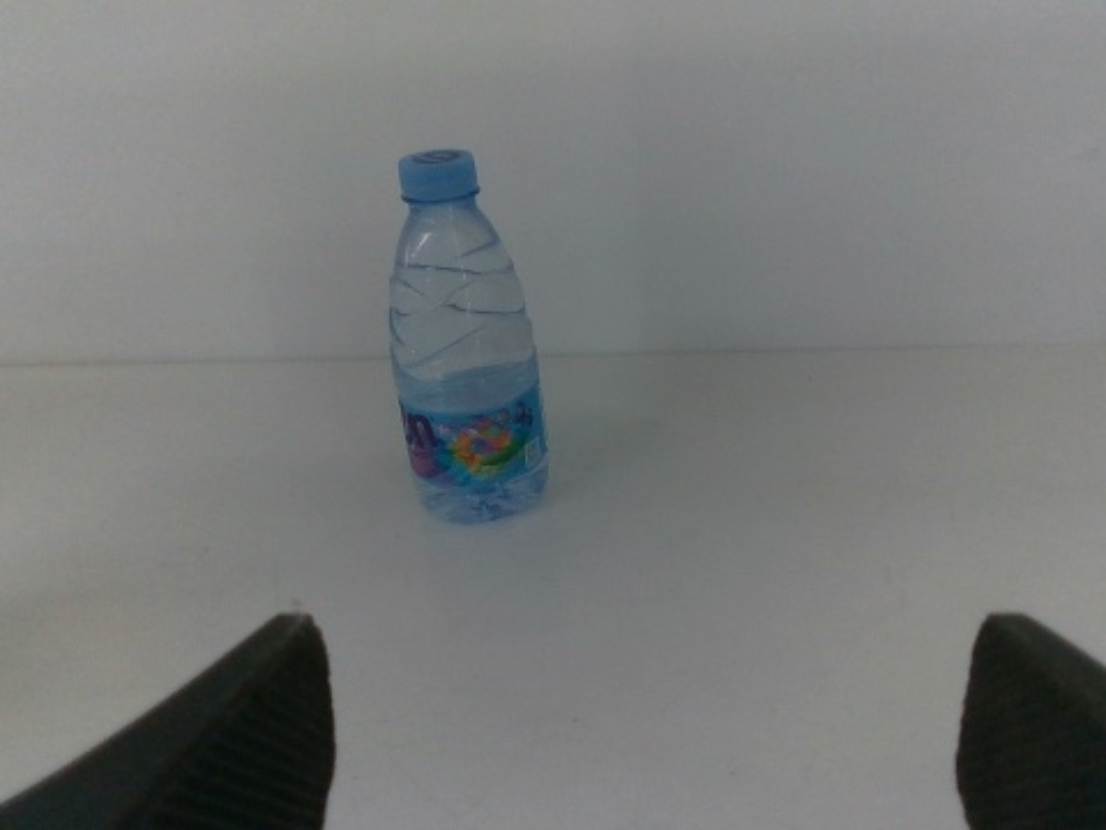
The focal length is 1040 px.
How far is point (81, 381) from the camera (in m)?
0.676
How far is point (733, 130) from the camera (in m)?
0.586
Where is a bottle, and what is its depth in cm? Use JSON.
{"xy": [466, 372], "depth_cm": 45.1}
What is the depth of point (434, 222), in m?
0.435
